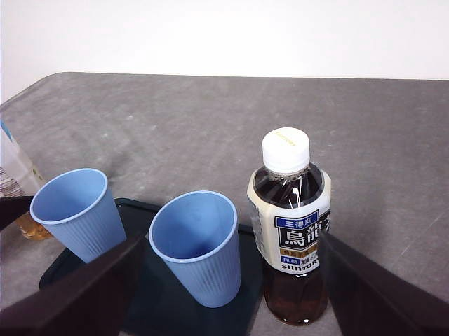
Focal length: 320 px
The dark tea bottle at pixel column 291, row 224 is roughly 56 millimetres across.
